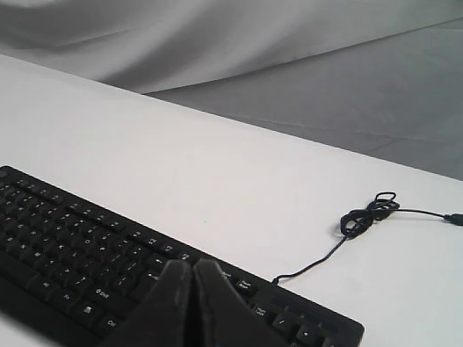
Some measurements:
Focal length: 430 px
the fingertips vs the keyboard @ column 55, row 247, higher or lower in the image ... lower
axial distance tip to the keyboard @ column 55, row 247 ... 253mm
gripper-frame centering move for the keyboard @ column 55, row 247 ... 117mm left, 111mm down
